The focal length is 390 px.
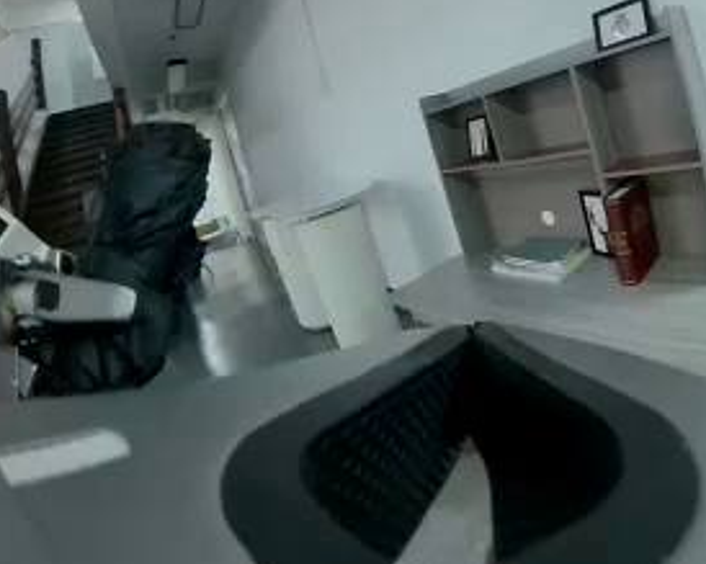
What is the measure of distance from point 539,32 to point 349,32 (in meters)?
1.172

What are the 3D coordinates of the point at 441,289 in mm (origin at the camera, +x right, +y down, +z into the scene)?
(280, 32, 1269)

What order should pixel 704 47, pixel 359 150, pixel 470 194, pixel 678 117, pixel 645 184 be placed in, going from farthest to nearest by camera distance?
pixel 359 150
pixel 470 194
pixel 645 184
pixel 678 117
pixel 704 47

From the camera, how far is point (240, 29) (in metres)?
3.348

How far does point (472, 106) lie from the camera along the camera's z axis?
3.872 feet

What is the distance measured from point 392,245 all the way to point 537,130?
126.9 centimetres

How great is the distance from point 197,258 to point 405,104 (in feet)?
4.616

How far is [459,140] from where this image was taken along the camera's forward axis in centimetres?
129.8

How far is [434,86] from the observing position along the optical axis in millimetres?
1320

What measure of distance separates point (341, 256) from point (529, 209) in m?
0.805

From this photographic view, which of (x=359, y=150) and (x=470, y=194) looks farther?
(x=359, y=150)

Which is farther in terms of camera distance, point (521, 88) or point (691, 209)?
point (521, 88)

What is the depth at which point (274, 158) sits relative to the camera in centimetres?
367.6

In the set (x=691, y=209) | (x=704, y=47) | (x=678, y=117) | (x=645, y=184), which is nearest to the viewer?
(x=704, y=47)

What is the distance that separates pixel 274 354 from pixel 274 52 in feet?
6.966

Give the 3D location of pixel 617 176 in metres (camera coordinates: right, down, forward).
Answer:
(0.600, -0.211, 0.734)

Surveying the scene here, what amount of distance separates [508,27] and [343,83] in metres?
1.199

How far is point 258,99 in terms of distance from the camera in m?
3.484

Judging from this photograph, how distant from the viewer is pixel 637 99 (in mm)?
687

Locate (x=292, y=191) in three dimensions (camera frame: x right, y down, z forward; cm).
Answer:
(-55.8, -77.6, 352.7)

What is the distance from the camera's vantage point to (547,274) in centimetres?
102.3

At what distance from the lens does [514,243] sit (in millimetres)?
1346

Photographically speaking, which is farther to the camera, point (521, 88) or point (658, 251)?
point (521, 88)
